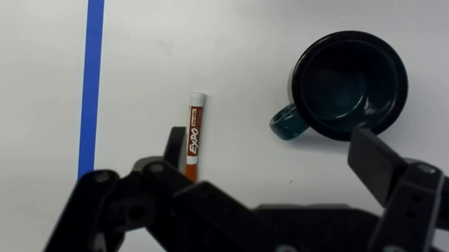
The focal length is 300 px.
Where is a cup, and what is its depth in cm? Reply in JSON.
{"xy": [348, 82], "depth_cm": 35.4}
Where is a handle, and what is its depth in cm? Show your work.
Position in the image: (289, 126)
Opposite edges: (279, 111), (296, 137)
Apparent span = √((296 − 279)² + (137 − 111)²) = 31 px
Physical span ≈ 3.1 cm
Depth = focal length × physical span / apparent span = 300 × 3.1 / 31 = 30.0 cm
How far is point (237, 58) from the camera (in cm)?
38.3
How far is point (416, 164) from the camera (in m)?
0.119
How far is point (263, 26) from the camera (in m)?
0.377
